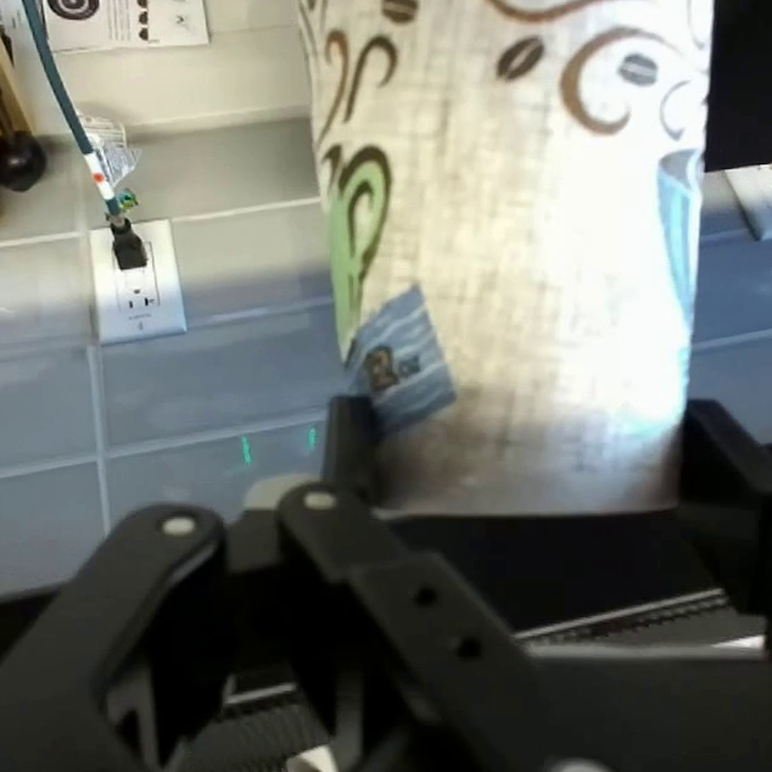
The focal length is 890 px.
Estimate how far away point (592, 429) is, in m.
0.147
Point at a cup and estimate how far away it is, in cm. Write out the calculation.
Pixel: (519, 222)
Edges: (328, 216), (699, 216)
Size in pixels = 699 - 328 = 371 px
Physical size ≈ 6.3 cm
Distance from the camera = focal length × physical size / size in pixels = 890 × 6.3 / 371 = 15.1 cm
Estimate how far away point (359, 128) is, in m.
0.152
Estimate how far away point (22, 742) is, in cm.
8.1
